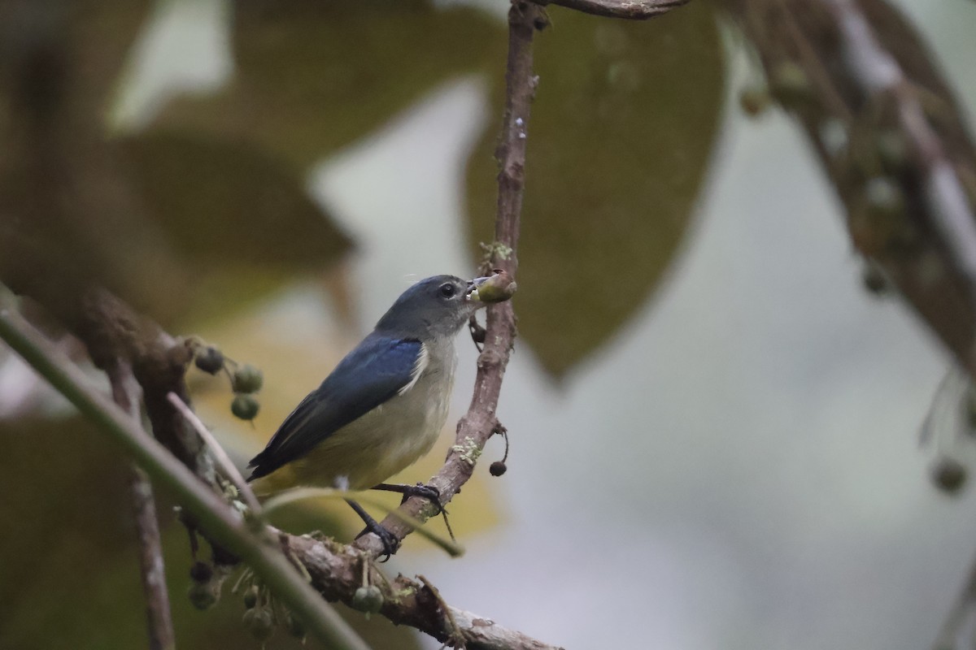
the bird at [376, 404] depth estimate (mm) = 427
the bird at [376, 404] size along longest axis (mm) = 85
